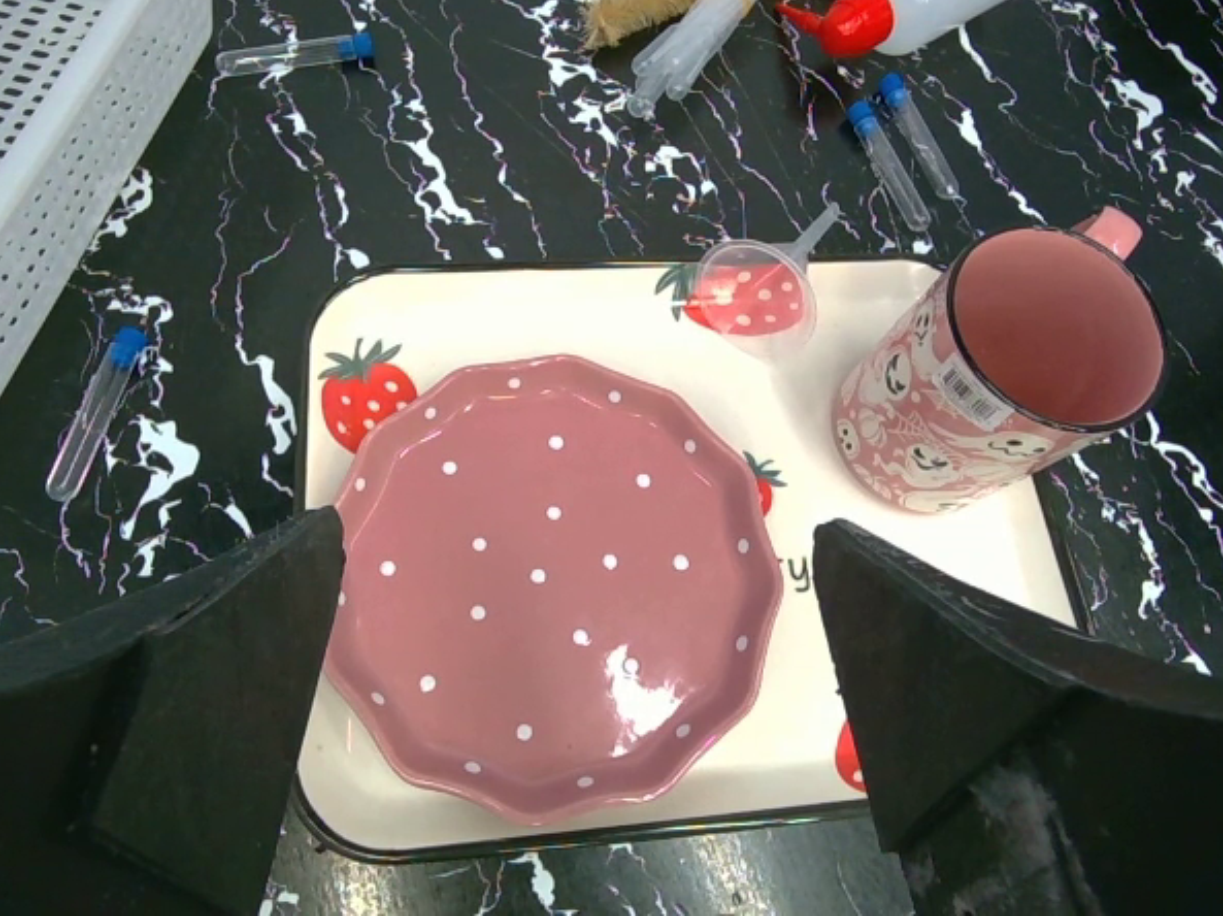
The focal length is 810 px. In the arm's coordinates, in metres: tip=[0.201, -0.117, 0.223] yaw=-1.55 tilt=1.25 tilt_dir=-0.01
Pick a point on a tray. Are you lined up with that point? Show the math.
Tray: pixel (770, 772)
Where the gripper would land if lowered straight down: (542, 655)
Offset right in the image ≈ 0.097 m
Offset up in the image ≈ -0.045 m
Image right, in the arm's axes = (cos(yaw), sin(yaw)) = (cos(-1.55), sin(-1.55)) = (0.021, -1.000)
Image up, in the arm's axes = (-sin(yaw), cos(yaw)) = (1.000, 0.021)
Move = offset right × image right + offset up × image up = 0.097 × (0.021, -1.000) + (-0.045) × (1.000, 0.021) = (-0.043, -0.098) m
Target = tip + move = (0.201, -0.117) + (-0.043, -0.098) = (0.158, -0.215) m
Distance to move = √((-0.043)² + (-0.098)²) = 0.107 m
Lined up (within 0.02 m)? 0.107 ≥ 0.02, so no
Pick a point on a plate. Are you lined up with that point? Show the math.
Plate: pixel (564, 576)
Where the gripper would land if lowered straight down: (542, 655)
Offset right in the image ≈ 0.008 m
Offset up in the image ≈ 0.034 m
Image right, in the arm's axes = (cos(yaw), sin(yaw)) = (cos(-1.55), sin(-1.55)) = (0.021, -1.000)
Image up, in the arm's axes = (-sin(yaw), cos(yaw)) = (1.000, 0.021)
Move = offset right × image right + offset up × image up = 0.008 × (0.021, -1.000) + 0.034 × (1.000, 0.021) = (0.034, -0.007) m
Target = tip + move = (0.201, -0.117) + (0.034, -0.007) = (0.235, -0.124) m
Distance to move = √(0.034² + (-0.007)²) = 0.035 m
Lined up (within 0.02 m)? 0.035 ≥ 0.02, so no
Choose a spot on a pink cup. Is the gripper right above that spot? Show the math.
Pink cup: pixel (1028, 357)
Where the gripper would land if lowered straight down: (542, 655)
Offset right in the image ≈ 0.193 m
Offset up in the image ≈ 0.115 m
Image right, in the arm's axes = (cos(yaw), sin(yaw)) = (cos(-1.55), sin(-1.55)) = (0.021, -1.000)
Image up, in the arm's axes = (-sin(yaw), cos(yaw)) = (1.000, 0.021)
Move = offset right × image right + offset up × image up = 0.193 × (0.021, -1.000) + 0.115 × (1.000, 0.021) = (0.119, -0.191) m
Target = tip + move = (0.201, -0.117) + (0.119, -0.191) = (0.320, -0.308) m
Distance to move = √(0.119² + (-0.191)²) = 0.225 m
Lined up (within 0.02 m)? 0.225 ≥ 0.02, so no
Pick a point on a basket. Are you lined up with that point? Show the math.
Basket: pixel (15, 182)
Where the gripper would land if lowered straight down: (542, 655)
Offset right in the image ≈ -0.206 m
Offset up in the image ≈ 0.156 m
Image right, in the arm's axes = (cos(yaw), sin(yaw)) = (cos(-1.55), sin(-1.55)) = (0.021, -1.000)
Image up, in the arm's axes = (-sin(yaw), cos(yaw)) = (1.000, 0.021)
Move = offset right × image right + offset up × image up = -0.206 × (0.021, -1.000) + 0.156 × (1.000, 0.021) = (0.152, 0.209) m
Target = tip + move = (0.201, -0.117) + (0.152, 0.209) = (0.353, 0.092) m
Distance to move = √(0.152² + 0.209²) = 0.258 m
Lined up (within 0.02 m)? 0.258 ≥ 0.02, so no
